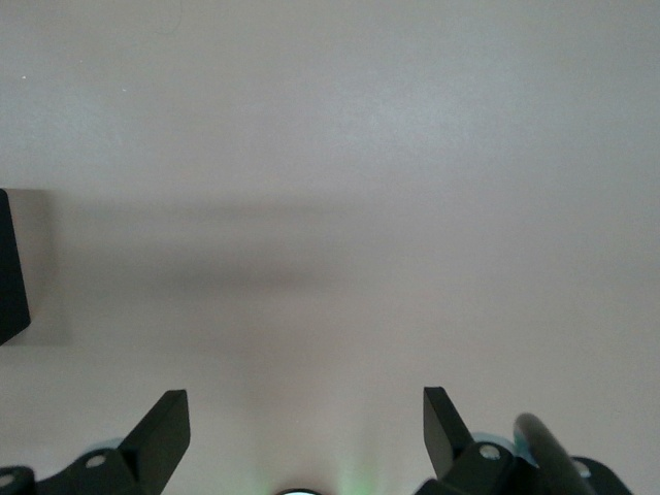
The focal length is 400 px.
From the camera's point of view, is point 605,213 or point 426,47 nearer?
point 426,47

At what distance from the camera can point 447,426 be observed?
0.395 feet

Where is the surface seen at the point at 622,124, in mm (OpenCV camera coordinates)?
(396, -171, 540)

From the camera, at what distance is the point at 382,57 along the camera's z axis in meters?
0.53

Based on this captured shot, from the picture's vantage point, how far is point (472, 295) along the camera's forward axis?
60.4cm

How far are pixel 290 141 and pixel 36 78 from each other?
36.3 centimetres

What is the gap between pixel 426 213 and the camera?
0.58m

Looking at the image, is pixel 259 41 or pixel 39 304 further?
pixel 39 304

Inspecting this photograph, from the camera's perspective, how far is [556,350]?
62.1cm

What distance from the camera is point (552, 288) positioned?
0.60 meters

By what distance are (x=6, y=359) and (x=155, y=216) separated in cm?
36.6

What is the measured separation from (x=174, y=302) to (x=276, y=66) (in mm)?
382

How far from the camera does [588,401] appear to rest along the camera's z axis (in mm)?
640

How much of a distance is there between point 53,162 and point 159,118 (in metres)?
0.17

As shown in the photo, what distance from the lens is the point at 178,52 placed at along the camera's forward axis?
0.54 m

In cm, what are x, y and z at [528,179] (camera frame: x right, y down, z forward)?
(27.7, -9.8, 56.1)

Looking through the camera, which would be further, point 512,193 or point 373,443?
point 373,443

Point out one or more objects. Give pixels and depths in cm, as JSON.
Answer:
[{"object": "box", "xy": [8, 268], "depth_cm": 58.3}]
